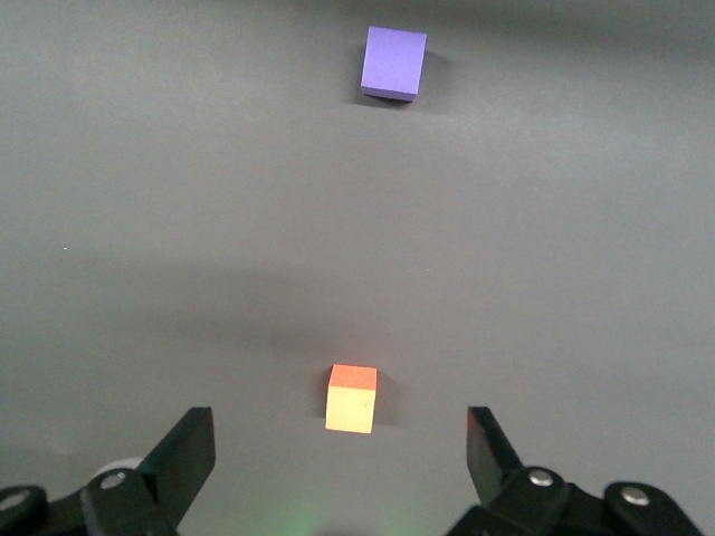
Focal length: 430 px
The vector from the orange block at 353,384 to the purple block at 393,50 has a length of 15.6 inches.
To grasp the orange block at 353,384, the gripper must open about 2.4 inches.
